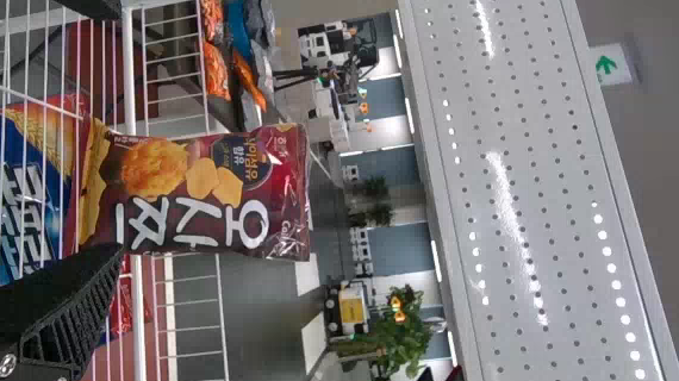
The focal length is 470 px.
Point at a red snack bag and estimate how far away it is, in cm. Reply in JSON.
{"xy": [219, 192], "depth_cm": 48.3}
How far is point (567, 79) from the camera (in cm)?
49.4
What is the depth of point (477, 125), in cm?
49.6
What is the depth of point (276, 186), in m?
0.516
